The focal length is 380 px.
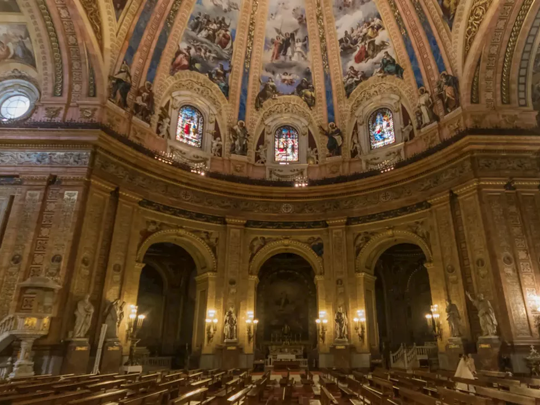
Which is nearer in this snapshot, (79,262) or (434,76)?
(79,262)

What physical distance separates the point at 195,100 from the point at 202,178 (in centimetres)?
504

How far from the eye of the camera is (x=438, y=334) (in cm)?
1564

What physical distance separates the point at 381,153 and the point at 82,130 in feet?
47.2

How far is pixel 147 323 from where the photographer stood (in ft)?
71.6

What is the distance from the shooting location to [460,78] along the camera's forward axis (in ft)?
57.0

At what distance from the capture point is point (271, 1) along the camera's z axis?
21293 mm

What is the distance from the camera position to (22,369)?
1188 cm

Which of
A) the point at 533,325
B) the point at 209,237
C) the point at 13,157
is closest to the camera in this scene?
the point at 533,325

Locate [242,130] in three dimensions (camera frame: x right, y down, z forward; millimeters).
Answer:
(-1525, -4059, 21627)

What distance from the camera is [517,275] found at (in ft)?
46.6

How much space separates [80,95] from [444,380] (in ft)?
57.2

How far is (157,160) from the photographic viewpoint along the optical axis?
1791 centimetres

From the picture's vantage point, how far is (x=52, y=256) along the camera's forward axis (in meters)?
14.5

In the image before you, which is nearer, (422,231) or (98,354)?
(98,354)

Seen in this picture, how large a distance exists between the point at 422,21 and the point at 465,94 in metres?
4.52

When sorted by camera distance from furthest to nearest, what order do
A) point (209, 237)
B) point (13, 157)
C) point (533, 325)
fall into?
point (209, 237) > point (13, 157) > point (533, 325)

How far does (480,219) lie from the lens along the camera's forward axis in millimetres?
15049

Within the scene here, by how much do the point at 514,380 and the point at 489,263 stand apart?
24.5 ft

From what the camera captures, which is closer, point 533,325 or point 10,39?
point 533,325

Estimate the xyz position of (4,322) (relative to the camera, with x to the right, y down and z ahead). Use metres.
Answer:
(-8.65, 3.90, 12.80)

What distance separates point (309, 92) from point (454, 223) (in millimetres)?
11304

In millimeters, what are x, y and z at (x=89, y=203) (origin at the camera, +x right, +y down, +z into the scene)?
(-7229, 56, 15565)
